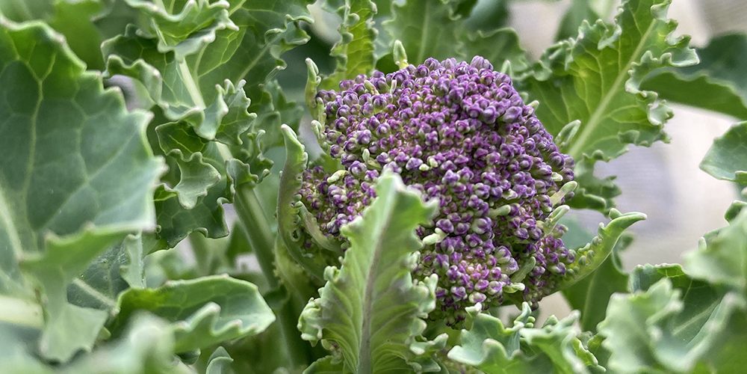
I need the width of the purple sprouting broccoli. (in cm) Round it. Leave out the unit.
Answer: 8
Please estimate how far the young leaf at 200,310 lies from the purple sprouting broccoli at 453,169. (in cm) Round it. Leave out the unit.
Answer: 8
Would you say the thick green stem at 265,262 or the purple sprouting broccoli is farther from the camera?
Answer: thick green stem
